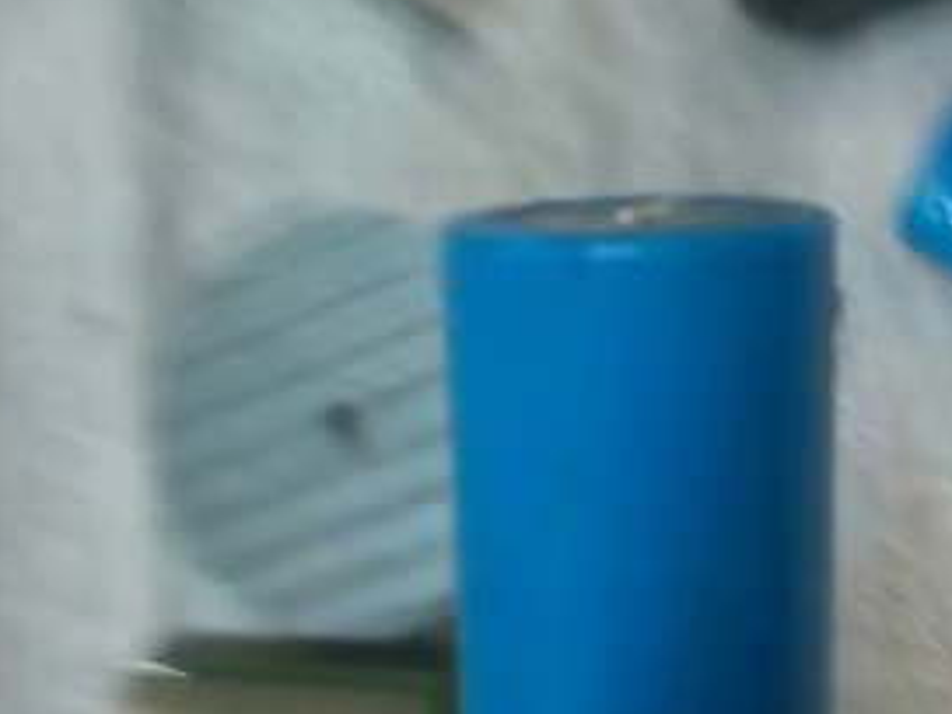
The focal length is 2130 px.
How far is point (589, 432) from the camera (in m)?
0.07
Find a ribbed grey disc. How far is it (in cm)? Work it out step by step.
Location: (299, 397)
Endpoints: (291, 229), (316, 631)
Size in pixels = sqrt((316 - 291)^2 + (631 - 229)^2) = 403 px
Actual size ≈ 4.5 cm
Distance from the camera = focal length * actual size / size in pixels = 2130 * 4.5 / 403 = 23.8 cm
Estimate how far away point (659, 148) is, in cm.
25.3
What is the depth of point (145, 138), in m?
0.27
